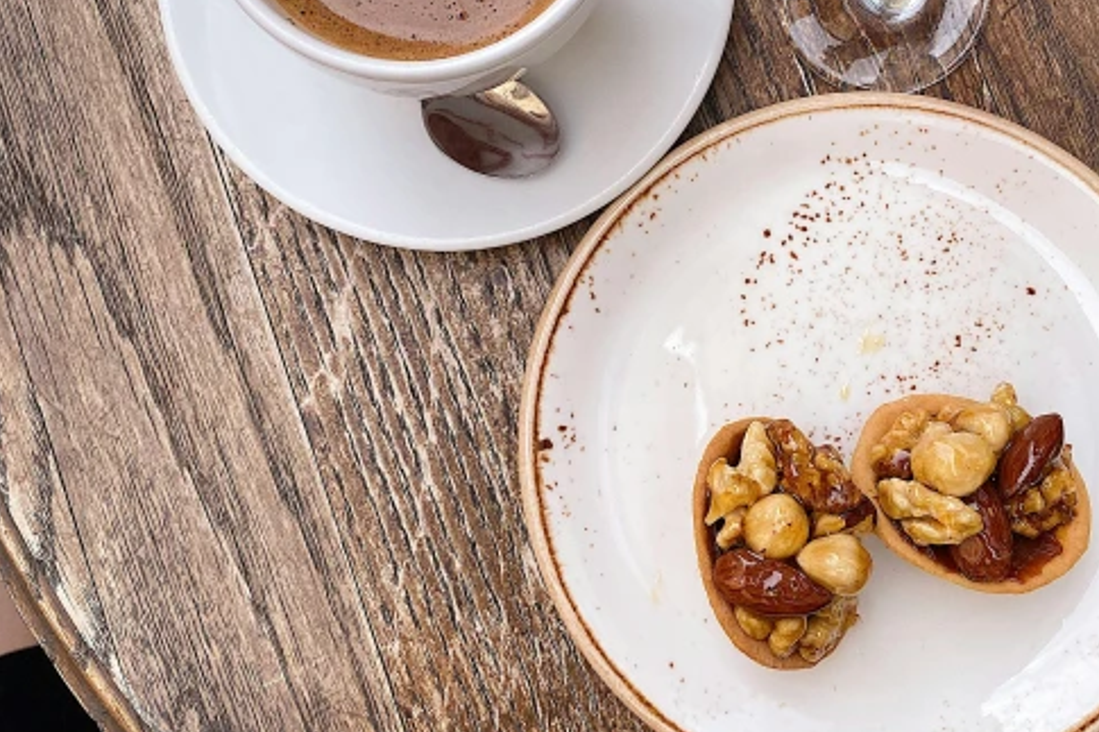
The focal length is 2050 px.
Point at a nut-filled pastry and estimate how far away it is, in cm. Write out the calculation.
Position in the image: (780, 542)
Edges: (755, 420), (805, 667)
Apparent span = sqrt((805 - 755)**2 + (667 - 420)**2) = 252 px
Real span ~ 6.6 cm
Distance = focal length * real span / apparent span = 2050 * 6.6 / 252 = 53.7 cm
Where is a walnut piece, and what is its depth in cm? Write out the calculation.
Position in the image: (927, 513)
Edges: (878, 490), (975, 531)
Apparent span = sqrt((975 - 878)**2 + (531 - 490)**2) = 105 px
Real span ~ 2.8 cm
Distance = focal length * real span / apparent span = 2050 * 2.8 / 105 = 54.7 cm
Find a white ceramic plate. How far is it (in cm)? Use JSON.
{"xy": [828, 343], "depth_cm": 56.8}
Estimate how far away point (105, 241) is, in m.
0.568
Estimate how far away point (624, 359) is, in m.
0.566
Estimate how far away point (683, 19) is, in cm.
55.3
